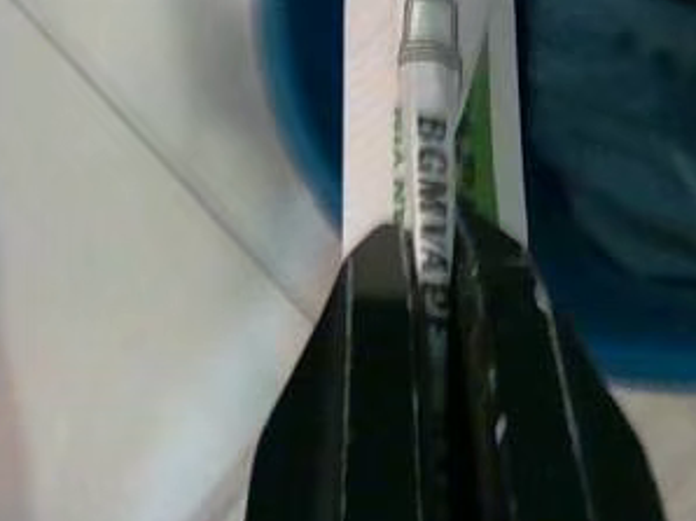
(1) Checking: how far is the spot at (129, 31) from my camera right now? Answer in inches. No need to be exact.
Solution: Measured from the camera, the spot at (129, 31) is 32 inches away.
(2) depth of the spot at (15, 279)
Answer in inches. No need to be exact.
Solution: From where the picture was taken, the spot at (15, 279) is about 33 inches away.
(3) What's the length of the vector from the spot at (129, 31) to the spot at (295, 314)? Answer in inches. No need to be exact.
Solution: The spot at (129, 31) and the spot at (295, 314) are 11 inches apart.
(4) Please determine whether the spot at (536, 314) is closer to the camera than the spot at (295, 314).
Solution: Yes
(5) If you stretched a string from the spot at (536, 314) straight to the spot at (15, 279), how long would it be? Answer in inches. No need to be exact.
Solution: The spot at (15, 279) lies at a distance from the spot at (536, 314) of about 33 inches.
(6) Camera distance of the spot at (150, 29)? Answer in inches. No need to be exact.
Solution: The depth of the spot at (150, 29) is 31 inches.
(7) Not the pixel distance, the real one: how far is the spot at (150, 29) from the spot at (181, 510)? Answer in inches. No need to be exact.
Solution: The spot at (181, 510) lies at a distance from the spot at (150, 29) of about 15 inches.
